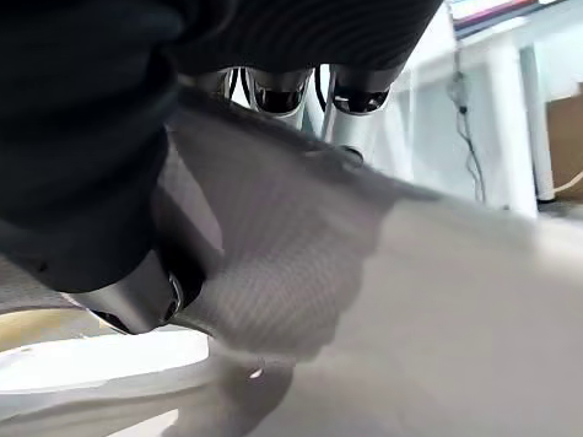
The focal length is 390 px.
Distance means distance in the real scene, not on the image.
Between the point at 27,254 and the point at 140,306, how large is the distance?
0.034 metres

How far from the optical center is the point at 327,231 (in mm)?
109

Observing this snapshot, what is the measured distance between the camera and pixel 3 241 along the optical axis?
0.194 feet

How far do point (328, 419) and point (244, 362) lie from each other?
0.117ft

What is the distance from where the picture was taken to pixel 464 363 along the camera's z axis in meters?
0.114

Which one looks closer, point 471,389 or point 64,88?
point 64,88

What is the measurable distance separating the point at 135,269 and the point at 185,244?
0.109ft

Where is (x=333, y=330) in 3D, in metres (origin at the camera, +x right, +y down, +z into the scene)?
(0.013, 0.034, 0.119)

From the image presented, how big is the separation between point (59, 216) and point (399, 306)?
0.091 meters

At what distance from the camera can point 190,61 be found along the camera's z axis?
7.6 cm

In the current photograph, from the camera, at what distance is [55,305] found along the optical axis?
0.361 feet

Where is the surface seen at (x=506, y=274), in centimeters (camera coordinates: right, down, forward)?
(5.6, 1.5, 11.0)

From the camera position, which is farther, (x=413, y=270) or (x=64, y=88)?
(x=413, y=270)

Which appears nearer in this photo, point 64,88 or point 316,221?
point 64,88

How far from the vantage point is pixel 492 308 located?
0.113 meters

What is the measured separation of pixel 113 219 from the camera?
0.218 feet

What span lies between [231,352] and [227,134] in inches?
3.10

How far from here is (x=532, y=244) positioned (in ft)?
0.357

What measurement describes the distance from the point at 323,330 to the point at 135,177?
0.255 ft

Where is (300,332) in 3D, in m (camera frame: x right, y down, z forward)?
(0.003, 0.036, 0.122)

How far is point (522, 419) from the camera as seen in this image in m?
0.103
